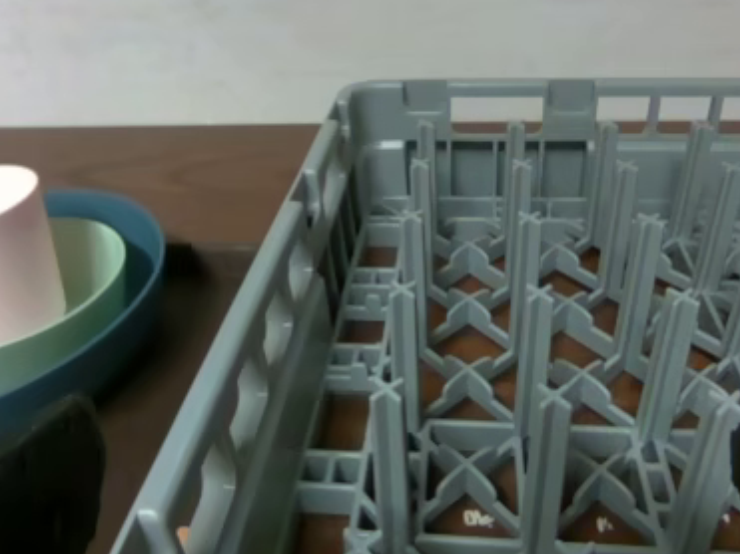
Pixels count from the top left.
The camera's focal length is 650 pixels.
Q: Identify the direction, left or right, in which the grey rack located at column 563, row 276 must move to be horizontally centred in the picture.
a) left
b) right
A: a
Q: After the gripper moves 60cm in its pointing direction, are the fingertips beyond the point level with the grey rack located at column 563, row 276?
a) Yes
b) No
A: a
